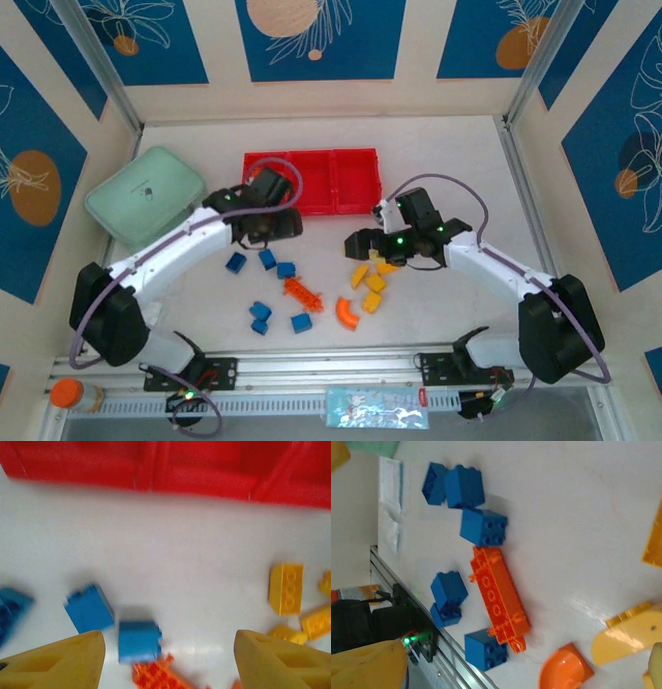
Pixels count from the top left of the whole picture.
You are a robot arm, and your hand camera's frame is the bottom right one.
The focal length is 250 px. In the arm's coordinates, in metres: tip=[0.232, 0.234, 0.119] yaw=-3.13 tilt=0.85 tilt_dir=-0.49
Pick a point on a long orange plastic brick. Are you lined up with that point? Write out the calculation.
Long orange plastic brick: pixel (497, 598)
Where the gripper would land if it went straight down: (623, 610)
Gap right in the picture: about -0.131 m
Gap up in the picture: about -0.016 m (as if seen from straight overhead; perspective puts the point's pixel above the landing spot)
Picture right, in the arm's axes = (cos(yaw), sin(yaw)) = (cos(-3.13), sin(-3.13)) = (-1.000, -0.012)
Picture up, in the arm's axes = (-sin(yaw), cos(yaw)) = (0.012, -1.000)
Move = gap right * picture right + gap up * picture up = -0.131 * (-1.000, -0.012) + (-0.016) * (0.012, -1.000) = (0.131, 0.018) m
Target = tip + move = (0.232, 0.234) + (0.131, 0.018) = (0.363, 0.252) m
Distance to move = sqrt(0.131^2 + 0.018^2) = 0.132 m
Lined up (within 0.02 m)? 0.132 >= 0.02, so no
